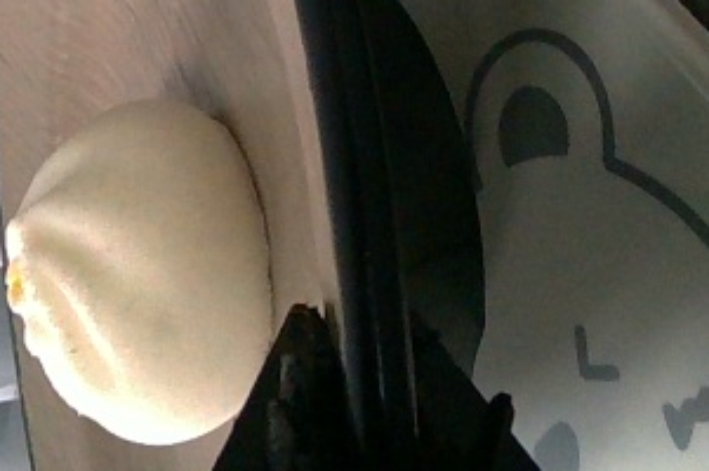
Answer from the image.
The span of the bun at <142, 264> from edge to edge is 4.5 centimetres.
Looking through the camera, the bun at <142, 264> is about 14.7 centimetres away.
